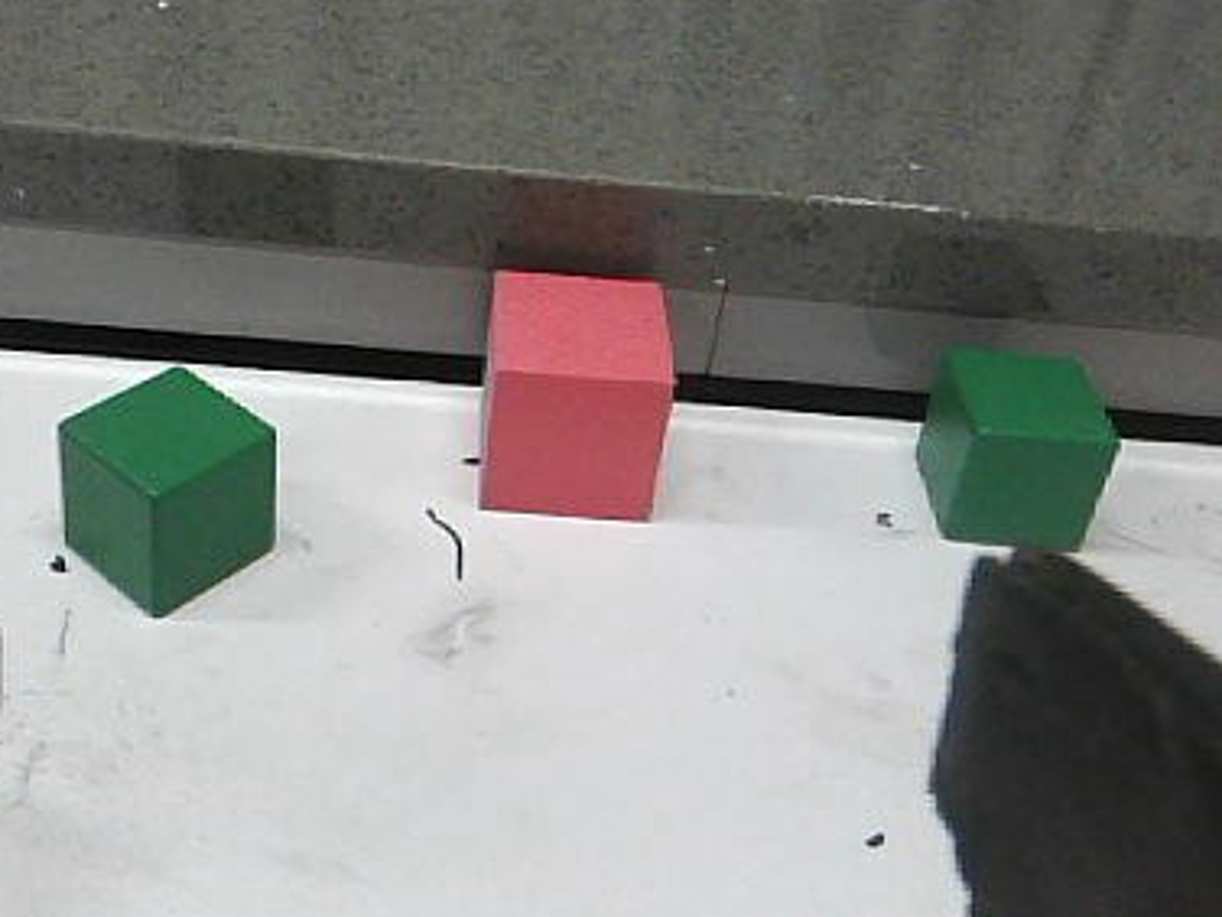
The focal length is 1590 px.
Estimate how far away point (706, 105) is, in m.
0.61
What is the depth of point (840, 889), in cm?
42.9
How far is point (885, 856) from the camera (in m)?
0.44
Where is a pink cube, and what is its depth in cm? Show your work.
Location: (580, 375)
Endpoints: (570, 515), (587, 279)
Apparent size = √((587 - 570)² + (515 - 279)²) = 237 px
Physical size ≈ 8.1 cm
Distance = focal length × physical size / apparent size = 1590 × 8.1 / 237 = 54.3 cm
